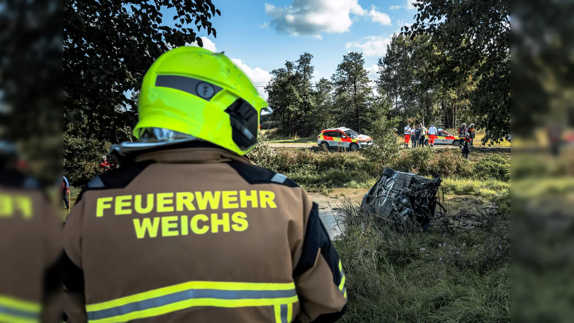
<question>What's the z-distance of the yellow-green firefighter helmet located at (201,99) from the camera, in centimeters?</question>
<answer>86.8 cm.</answer>
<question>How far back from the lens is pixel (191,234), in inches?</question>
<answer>32.0 in.</answer>
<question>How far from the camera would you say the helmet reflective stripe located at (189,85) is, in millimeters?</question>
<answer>873 mm.</answer>
